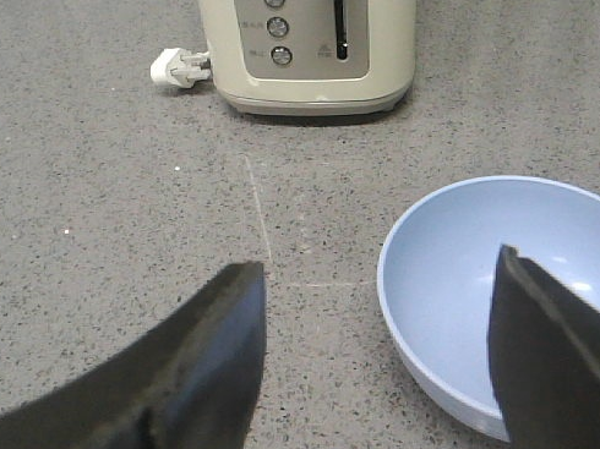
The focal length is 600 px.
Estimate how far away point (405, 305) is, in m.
0.282
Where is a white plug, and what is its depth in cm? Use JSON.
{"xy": [179, 69], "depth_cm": 46.1}
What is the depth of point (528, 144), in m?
0.419
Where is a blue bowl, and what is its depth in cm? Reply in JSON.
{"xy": [440, 252], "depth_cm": 30.8}
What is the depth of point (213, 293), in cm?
9.7
